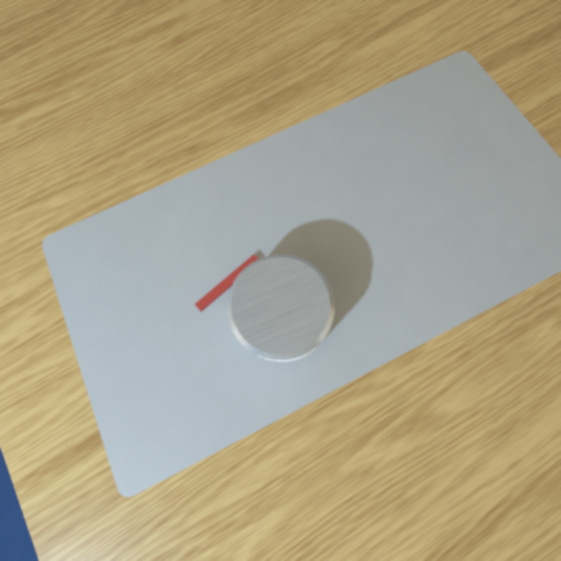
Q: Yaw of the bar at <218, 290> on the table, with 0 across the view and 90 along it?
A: 42°.
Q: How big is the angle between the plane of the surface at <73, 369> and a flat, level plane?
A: 0°.
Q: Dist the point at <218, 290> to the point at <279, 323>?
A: 2.8in.
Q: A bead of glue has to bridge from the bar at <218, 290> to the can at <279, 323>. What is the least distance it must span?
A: 0.2in.
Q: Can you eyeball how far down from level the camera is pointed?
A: 74°.
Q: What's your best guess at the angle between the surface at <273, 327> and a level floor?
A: 0°.
